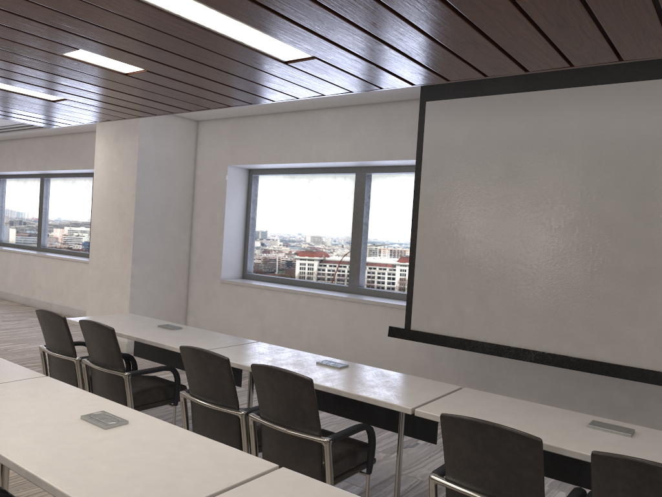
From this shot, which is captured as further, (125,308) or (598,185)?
(125,308)

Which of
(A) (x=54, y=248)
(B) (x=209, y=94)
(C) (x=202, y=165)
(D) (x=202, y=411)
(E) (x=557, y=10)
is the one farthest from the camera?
(A) (x=54, y=248)

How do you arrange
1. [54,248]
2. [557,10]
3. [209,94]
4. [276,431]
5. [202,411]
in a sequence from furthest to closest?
[54,248] > [209,94] > [202,411] > [276,431] > [557,10]

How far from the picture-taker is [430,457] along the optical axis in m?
4.16

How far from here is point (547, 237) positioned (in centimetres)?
421

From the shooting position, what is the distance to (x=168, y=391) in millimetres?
3801

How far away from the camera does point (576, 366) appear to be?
406cm

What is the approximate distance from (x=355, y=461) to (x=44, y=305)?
27.5ft

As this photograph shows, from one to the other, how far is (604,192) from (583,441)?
7.19 ft

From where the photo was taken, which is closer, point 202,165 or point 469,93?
point 469,93

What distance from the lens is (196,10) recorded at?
2440 millimetres

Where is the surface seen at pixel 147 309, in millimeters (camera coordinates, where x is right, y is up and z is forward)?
(-2249, -747, 7034)

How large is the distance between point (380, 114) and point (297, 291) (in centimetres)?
213

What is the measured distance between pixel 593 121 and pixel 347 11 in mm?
2470

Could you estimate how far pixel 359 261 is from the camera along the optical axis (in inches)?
252

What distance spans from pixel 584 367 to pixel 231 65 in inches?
122

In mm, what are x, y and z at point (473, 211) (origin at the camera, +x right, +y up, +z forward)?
(1131, 292, 4547)

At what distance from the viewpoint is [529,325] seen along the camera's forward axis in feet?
14.0

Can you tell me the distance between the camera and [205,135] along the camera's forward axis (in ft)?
24.2

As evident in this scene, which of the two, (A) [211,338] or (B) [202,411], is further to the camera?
(A) [211,338]

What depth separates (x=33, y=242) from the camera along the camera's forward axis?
10.8 metres

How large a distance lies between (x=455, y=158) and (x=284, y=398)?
2.74 meters

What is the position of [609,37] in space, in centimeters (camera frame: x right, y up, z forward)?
(117, 89, 242)
